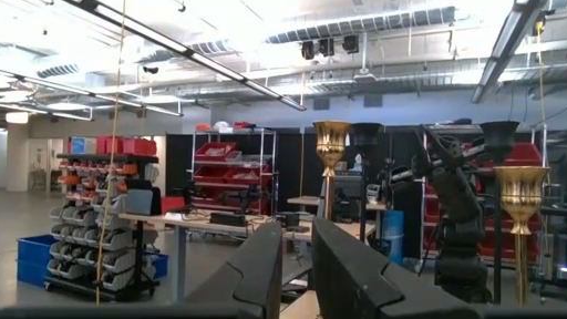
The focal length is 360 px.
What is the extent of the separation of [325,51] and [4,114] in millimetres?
5062

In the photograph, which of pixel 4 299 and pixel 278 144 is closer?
pixel 4 299

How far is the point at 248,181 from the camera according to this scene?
17.094ft

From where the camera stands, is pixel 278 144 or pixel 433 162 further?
pixel 278 144

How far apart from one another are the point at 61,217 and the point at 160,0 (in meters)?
2.25

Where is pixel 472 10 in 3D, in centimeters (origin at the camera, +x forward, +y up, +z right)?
(342.9, 137.1, 173.5)

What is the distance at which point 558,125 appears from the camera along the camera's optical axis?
15.175 feet

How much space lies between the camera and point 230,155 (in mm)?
5301

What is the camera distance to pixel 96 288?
8.977ft

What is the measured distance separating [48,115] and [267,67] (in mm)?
3676

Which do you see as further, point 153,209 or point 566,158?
point 566,158

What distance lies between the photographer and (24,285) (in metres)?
3.08

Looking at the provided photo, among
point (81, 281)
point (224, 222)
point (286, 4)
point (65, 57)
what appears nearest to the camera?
point (224, 222)

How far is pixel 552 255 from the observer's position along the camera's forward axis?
11.905 ft

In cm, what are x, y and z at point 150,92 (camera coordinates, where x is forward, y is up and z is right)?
(544.5, 102.8, -205.6)

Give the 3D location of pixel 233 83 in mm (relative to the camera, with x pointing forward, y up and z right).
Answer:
(5330, 1119, -754)

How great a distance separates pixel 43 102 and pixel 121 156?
3.79 m

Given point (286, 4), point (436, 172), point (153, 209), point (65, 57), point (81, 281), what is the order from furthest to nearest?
point (65, 57), point (286, 4), point (81, 281), point (153, 209), point (436, 172)

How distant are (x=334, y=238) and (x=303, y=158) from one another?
5.25 meters

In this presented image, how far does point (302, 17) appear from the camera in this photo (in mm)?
3700

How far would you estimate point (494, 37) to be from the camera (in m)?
4.01

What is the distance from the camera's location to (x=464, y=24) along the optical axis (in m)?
3.72

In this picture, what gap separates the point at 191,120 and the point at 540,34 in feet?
14.67
